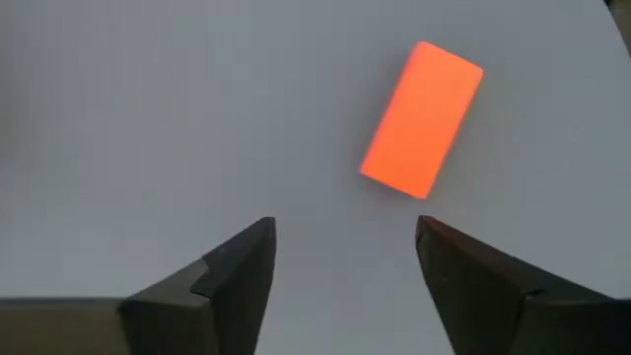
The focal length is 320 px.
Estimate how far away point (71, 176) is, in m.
0.158
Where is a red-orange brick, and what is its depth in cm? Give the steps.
Position in the image: (421, 117)
Opposite edges: (391, 186), (451, 53)
Size in the image = √((451 - 391)² + (186 - 53)²) = 146 px
Physical size ≈ 6.3 cm
Depth = focal length · physical size / size in the image = 320 · 6.3 / 146 = 13.8 cm
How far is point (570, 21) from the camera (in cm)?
15.7
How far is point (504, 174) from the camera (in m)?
0.160
